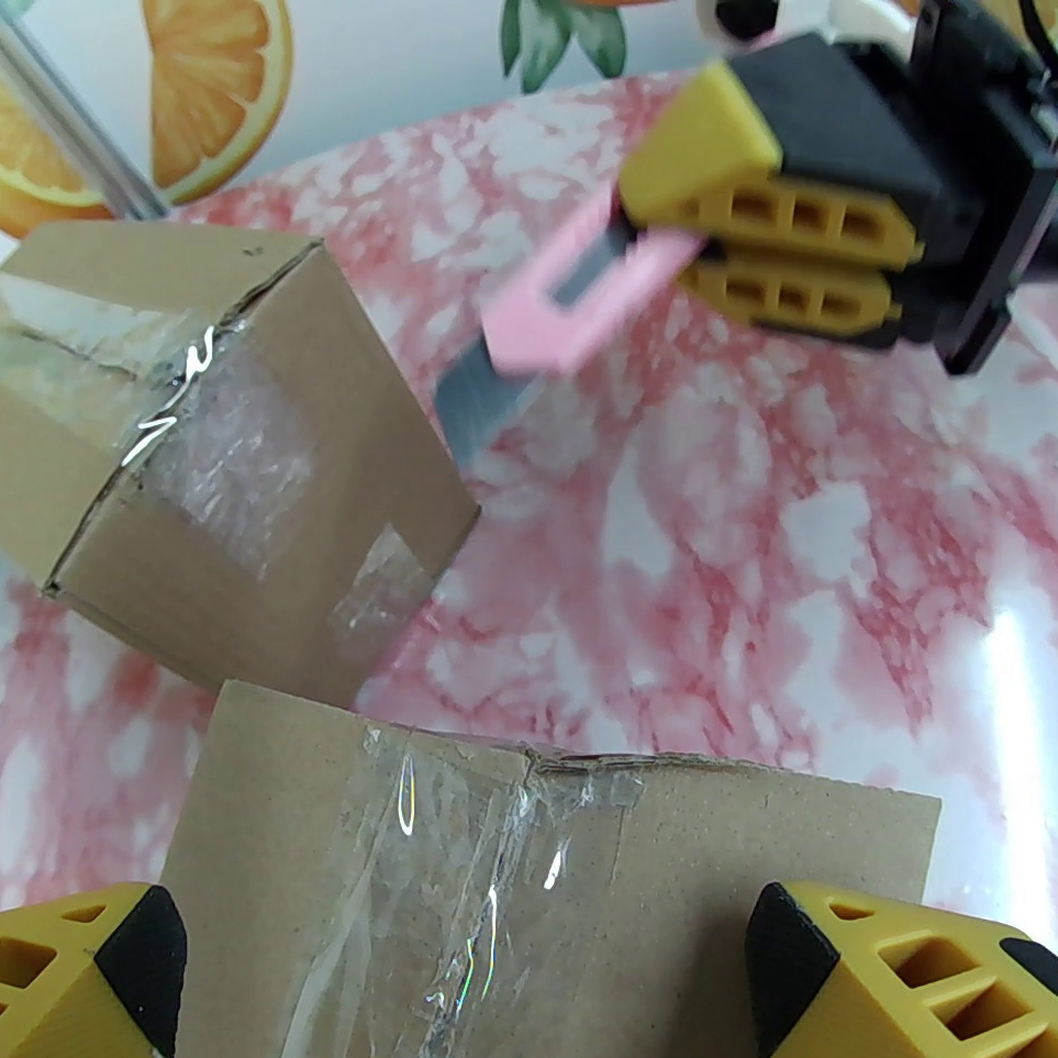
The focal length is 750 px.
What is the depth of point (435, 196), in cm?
46.5
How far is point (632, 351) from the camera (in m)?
0.353
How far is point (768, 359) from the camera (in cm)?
32.5
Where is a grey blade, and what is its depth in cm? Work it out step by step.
Location: (474, 403)
Opposite edges: (442, 375), (501, 426)
Size in the image = √((501 − 442)² + (426 − 375)²) = 78 px
True size ≈ 1.6 cm
Depth = focal length × true size / size in the image = 750 × 1.6 / 78 = 15.4 cm
